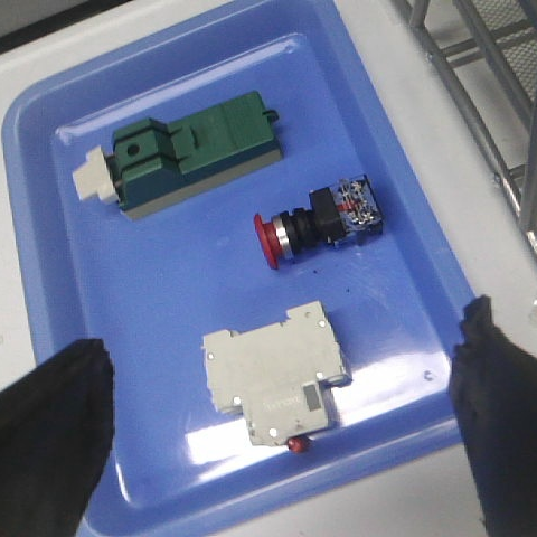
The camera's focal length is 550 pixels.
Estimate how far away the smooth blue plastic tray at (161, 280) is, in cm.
34.4
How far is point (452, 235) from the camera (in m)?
0.347
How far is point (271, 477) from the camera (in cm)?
30.1
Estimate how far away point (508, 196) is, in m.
0.326
